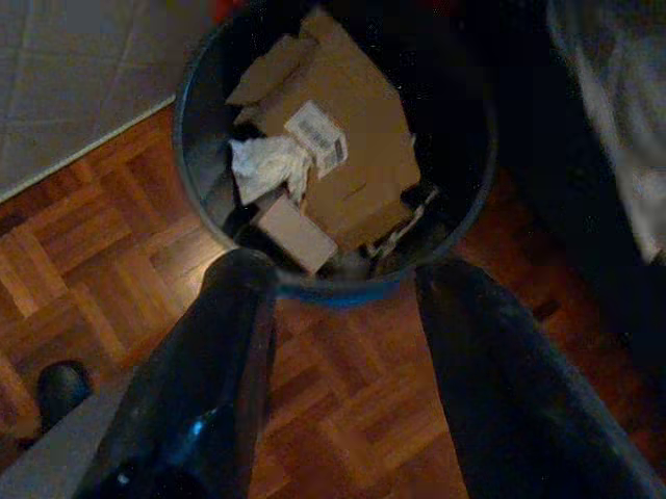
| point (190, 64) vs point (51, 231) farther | point (51, 231) |
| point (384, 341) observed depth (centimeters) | 65.7 |
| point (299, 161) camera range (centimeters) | 52.0 |
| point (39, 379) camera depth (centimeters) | 61.0 |
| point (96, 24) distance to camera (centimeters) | 45.9 |
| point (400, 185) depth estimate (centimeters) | 44.8 |
